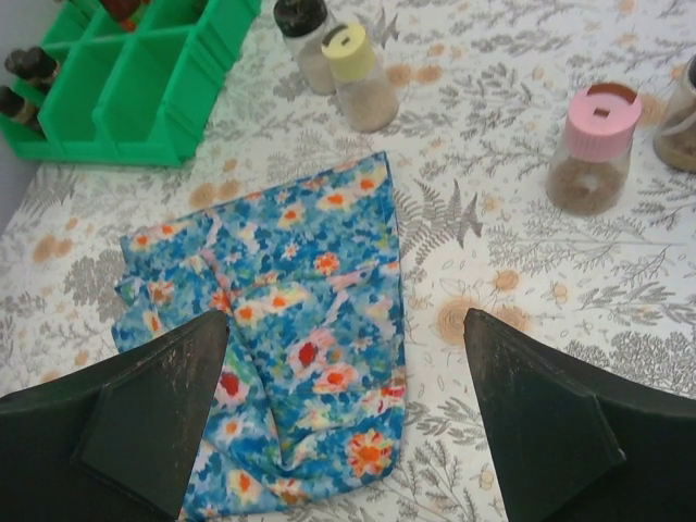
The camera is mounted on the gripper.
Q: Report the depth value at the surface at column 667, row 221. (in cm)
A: ~35.8 cm
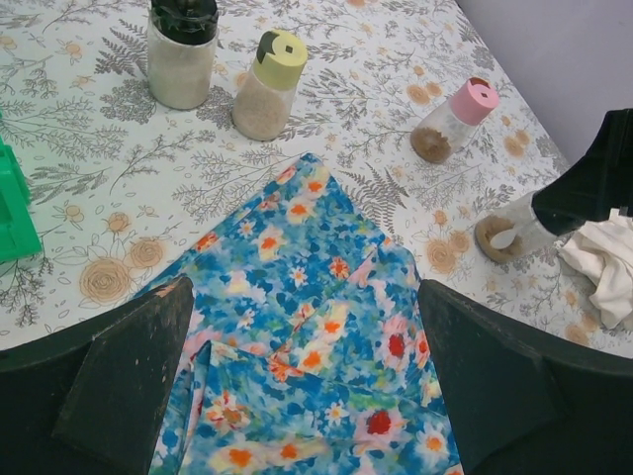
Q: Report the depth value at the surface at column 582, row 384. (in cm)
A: ~6.1 cm
